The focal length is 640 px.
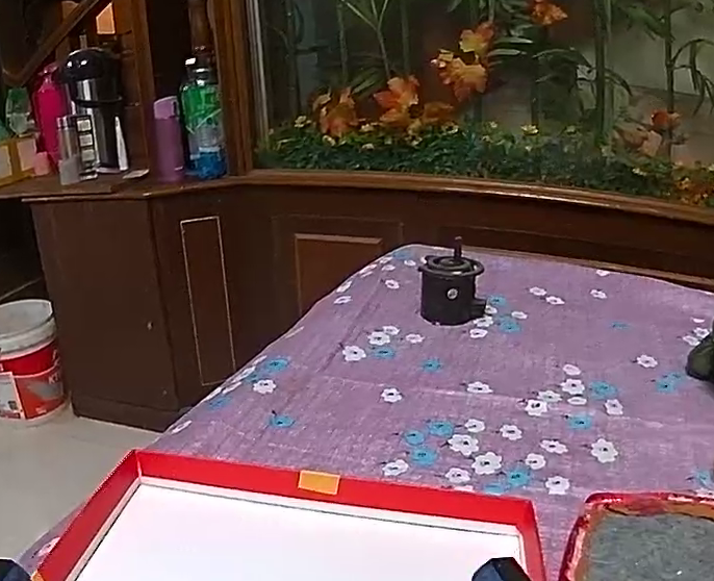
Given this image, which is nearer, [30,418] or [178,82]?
[178,82]

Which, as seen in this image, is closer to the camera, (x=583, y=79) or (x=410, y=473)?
(x=410, y=473)

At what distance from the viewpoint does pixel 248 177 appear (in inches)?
63.74

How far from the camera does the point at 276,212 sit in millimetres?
1646

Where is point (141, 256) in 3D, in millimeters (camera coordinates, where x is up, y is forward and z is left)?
(98, 1619, 560)

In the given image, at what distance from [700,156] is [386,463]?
1318 millimetres

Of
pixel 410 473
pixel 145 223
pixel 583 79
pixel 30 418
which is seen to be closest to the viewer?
pixel 410 473

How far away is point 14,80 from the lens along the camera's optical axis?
198.6 centimetres

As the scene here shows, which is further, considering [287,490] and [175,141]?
[175,141]

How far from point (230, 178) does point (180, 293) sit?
0.339 meters

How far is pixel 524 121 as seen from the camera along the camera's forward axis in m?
1.491

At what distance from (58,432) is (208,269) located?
76.0cm

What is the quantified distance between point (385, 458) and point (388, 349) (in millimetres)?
182

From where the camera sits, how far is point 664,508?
0.382 metres

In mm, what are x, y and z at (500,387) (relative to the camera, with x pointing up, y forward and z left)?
(-83, 561, -129)

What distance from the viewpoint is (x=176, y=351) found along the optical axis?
1729 mm

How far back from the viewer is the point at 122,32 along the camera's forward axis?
165.1 centimetres

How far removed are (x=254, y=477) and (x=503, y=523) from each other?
16.1cm

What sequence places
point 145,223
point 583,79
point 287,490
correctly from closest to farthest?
point 287,490 < point 583,79 < point 145,223

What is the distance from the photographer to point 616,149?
144.0 cm

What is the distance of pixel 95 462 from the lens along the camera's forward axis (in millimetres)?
1709

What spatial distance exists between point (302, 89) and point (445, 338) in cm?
114.8

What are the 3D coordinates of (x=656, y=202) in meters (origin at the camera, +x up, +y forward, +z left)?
(0.223, 1.379, -0.701)
